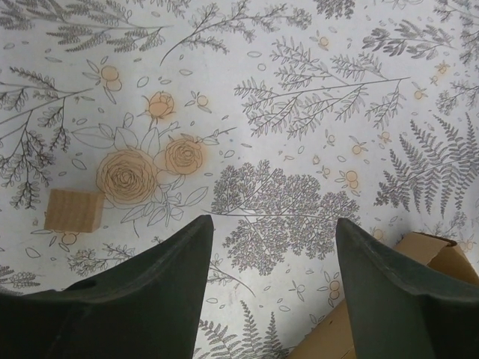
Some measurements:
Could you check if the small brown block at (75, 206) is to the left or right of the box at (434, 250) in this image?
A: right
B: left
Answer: B
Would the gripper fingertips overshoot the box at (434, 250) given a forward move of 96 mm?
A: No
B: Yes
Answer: B
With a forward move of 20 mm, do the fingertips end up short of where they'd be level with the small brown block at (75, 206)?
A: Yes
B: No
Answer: A
